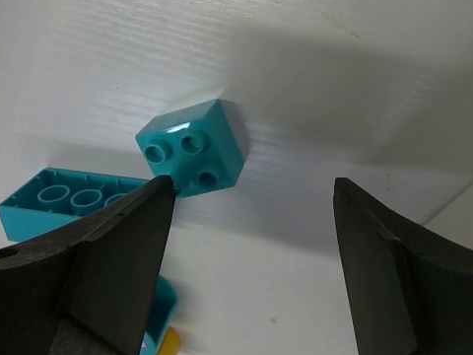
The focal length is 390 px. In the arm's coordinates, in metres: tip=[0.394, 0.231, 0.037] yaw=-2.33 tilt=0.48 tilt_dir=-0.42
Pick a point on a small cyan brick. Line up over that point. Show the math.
Small cyan brick: pixel (191, 149)
Where the gripper would land: (262, 160)
Error right in the picture: about -0.022 m
Error up in the picture: about 0.015 m
Picture right, in the arm's axes = (cos(yaw), sin(yaw)) = (cos(-2.33), sin(-2.33)) = (-0.688, -0.725)
Picture up, in the arm's axes = (-sin(yaw), cos(yaw)) = (0.725, -0.688)
Move = error right * picture right + error up * picture up = -0.022 * (-0.688, -0.725) + 0.015 * (0.725, -0.688) = (0.026, 0.006) m
Target = tip + move = (0.394, 0.231) + (0.026, 0.006) = (0.420, 0.237) m
Distance to move = sqrt(0.026^2 + 0.006^2) = 0.027 m
Already lined up (within 0.02 m)? 0.027 >= 0.02, so no
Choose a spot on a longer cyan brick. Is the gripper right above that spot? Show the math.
Longer cyan brick: pixel (72, 200)
Where the gripper would land: (262, 160)
Error right in the picture: about -0.080 m
Error up in the picture: about -0.016 m
Picture right, in the arm's axes = (cos(yaw), sin(yaw)) = (cos(-2.33), sin(-2.33)) = (-0.688, -0.725)
Picture up, in the arm's axes = (-sin(yaw), cos(yaw)) = (0.725, -0.688)
Move = error right * picture right + error up * picture up = -0.080 * (-0.688, -0.725) + (-0.016) * (0.725, -0.688) = (0.043, 0.069) m
Target = tip + move = (0.394, 0.231) + (0.043, 0.069) = (0.437, 0.300) m
Distance to move = sqrt(0.043^2 + 0.069^2) = 0.081 m
Lined up (within 0.02 m)? 0.081 >= 0.02, so no
